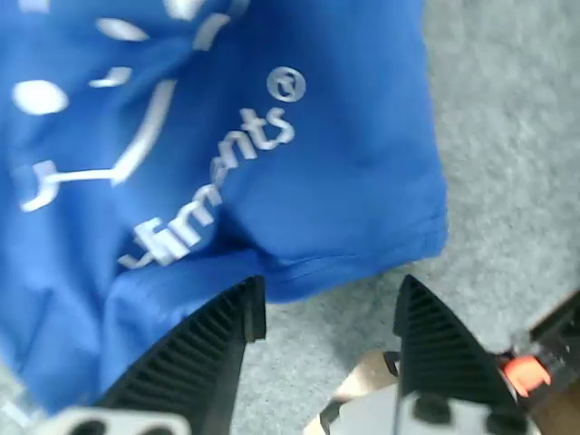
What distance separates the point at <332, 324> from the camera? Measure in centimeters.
21.5 cm
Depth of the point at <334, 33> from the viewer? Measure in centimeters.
15.9 cm
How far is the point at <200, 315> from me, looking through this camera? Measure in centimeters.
10.9 cm
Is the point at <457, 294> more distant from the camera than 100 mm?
yep
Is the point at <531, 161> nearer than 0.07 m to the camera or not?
nope
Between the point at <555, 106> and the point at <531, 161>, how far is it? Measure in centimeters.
2.5 cm
